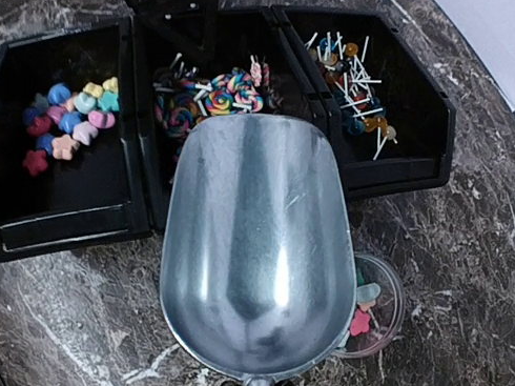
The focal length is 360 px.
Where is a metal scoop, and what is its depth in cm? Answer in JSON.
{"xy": [259, 275], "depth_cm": 11.2}
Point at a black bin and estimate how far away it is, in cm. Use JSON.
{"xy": [413, 164], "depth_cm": 27.0}
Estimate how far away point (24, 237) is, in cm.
20.0
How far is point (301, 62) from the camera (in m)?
0.254
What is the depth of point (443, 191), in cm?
36.6
